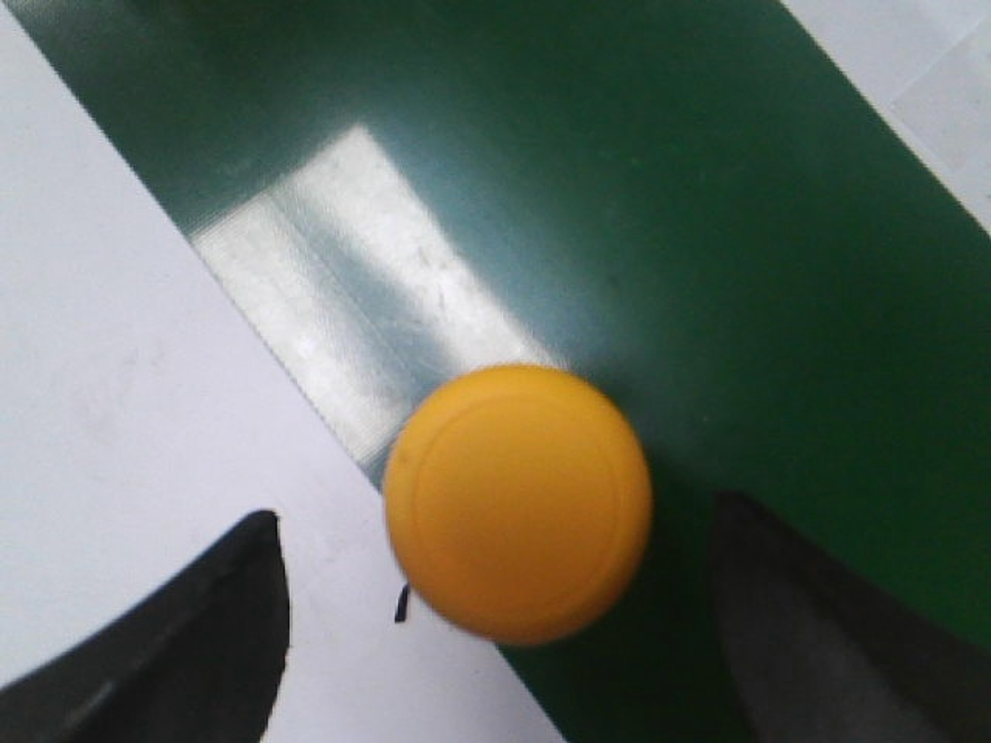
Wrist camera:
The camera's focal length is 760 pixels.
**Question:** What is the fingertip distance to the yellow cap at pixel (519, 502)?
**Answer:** 17 mm

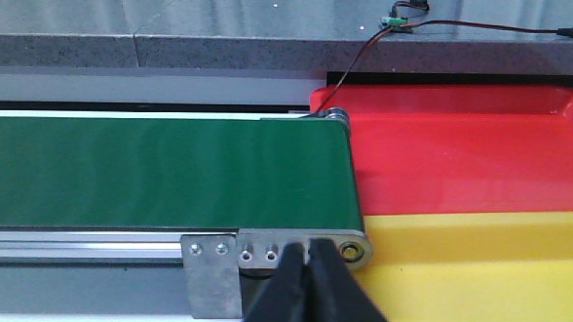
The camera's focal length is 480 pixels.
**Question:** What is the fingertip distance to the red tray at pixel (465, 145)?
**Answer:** 443 mm

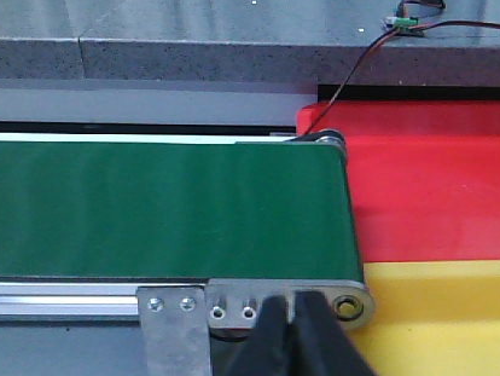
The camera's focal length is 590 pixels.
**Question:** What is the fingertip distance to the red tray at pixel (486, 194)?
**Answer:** 415 mm

